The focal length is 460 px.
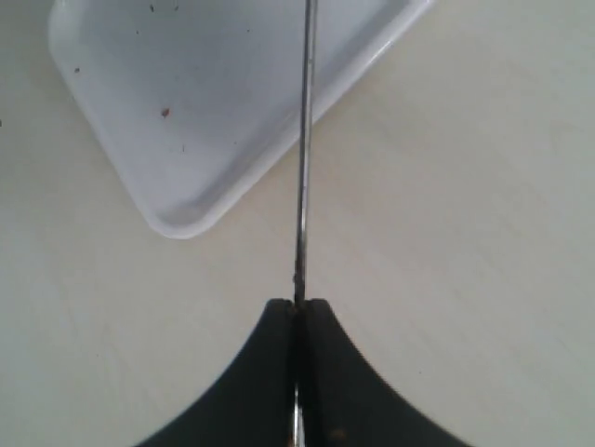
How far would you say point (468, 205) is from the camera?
0.167m

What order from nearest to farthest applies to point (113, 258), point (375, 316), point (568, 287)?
point (568, 287)
point (375, 316)
point (113, 258)

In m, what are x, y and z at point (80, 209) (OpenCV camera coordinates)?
(-0.126, 0.003, 0.270)

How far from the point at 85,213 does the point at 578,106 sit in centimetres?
24.8

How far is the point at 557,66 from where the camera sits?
0.158 meters

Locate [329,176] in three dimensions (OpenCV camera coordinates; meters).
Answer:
(0.014, -0.012, 0.195)

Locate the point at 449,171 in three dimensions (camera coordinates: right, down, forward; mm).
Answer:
(57, -13, 171)

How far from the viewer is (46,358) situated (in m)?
0.271

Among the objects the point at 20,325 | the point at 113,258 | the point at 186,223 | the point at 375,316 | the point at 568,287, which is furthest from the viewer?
the point at 20,325

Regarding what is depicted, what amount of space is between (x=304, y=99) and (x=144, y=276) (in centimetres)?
12.4

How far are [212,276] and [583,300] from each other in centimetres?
15.0

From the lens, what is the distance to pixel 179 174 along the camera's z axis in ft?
0.772

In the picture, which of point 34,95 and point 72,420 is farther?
point 34,95

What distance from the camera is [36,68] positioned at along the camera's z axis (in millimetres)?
309

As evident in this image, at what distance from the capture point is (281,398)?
7.4 centimetres

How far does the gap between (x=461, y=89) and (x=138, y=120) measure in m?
0.169

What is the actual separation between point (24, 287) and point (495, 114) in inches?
11.10

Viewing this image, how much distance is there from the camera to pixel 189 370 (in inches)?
8.62

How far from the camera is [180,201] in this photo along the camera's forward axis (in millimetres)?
232

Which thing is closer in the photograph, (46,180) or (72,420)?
(72,420)

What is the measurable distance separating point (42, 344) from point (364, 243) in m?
0.210

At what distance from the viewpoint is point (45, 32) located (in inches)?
12.16

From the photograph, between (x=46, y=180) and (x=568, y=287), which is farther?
(x=46, y=180)
